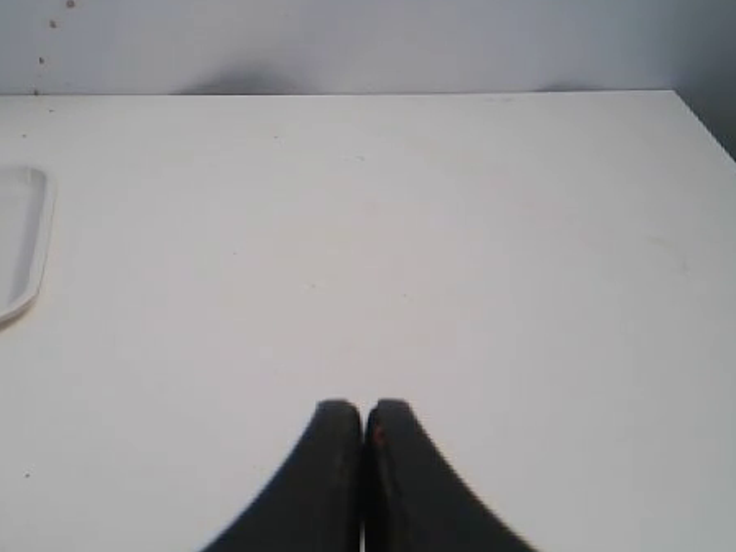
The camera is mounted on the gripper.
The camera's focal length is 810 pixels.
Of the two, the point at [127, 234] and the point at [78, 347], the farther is the point at [127, 234].
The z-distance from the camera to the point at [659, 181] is 58 centimeters.
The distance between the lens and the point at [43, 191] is 56 centimeters.
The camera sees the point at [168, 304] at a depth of 45 centimeters.
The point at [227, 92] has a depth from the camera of 71 centimeters.
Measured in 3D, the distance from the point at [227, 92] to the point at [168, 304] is 32 centimeters.
